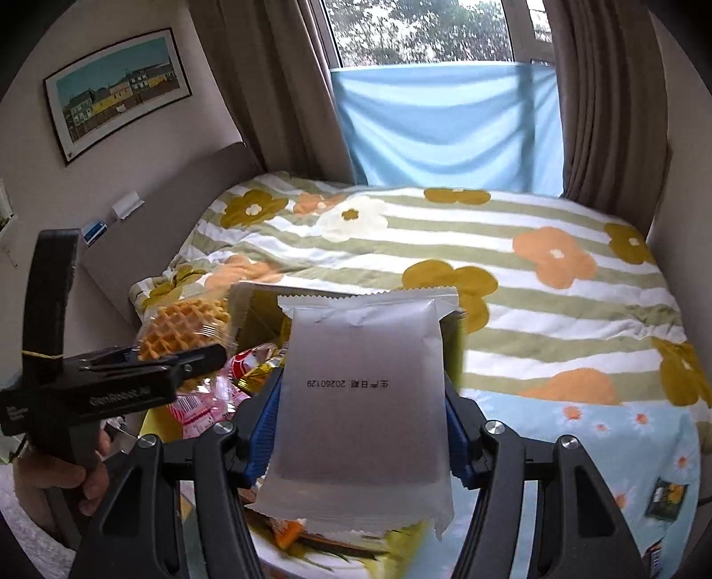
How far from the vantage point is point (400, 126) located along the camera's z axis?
1240 mm

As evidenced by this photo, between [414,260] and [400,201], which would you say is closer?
[414,260]

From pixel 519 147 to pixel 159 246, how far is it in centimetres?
186.7

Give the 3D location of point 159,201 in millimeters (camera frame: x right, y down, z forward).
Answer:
(-958, -497, 1016)

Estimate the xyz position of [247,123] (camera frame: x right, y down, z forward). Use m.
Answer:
(-0.662, -1.108, 1.317)

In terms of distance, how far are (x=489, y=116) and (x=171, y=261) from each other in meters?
1.73

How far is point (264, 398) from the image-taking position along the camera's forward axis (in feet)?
0.30

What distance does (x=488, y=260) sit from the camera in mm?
766

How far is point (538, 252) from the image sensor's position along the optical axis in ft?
2.42

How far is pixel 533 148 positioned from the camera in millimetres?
1023

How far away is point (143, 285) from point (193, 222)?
0.44 m

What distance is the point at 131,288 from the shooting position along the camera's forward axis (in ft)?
3.00

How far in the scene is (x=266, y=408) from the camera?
8.8 cm

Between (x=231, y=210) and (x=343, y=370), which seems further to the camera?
(x=231, y=210)

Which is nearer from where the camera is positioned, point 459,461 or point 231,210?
point 459,461

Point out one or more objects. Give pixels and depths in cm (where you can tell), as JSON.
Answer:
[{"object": "frosted white packet", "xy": [363, 401], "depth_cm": 9.6}, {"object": "striped flower quilt", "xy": [489, 249], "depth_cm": 79.5}, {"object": "light blue daisy cloth", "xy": [616, 451]}, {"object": "small dark packet", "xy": [668, 498]}]

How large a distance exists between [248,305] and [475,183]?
54.50 inches

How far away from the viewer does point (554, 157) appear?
0.96 metres
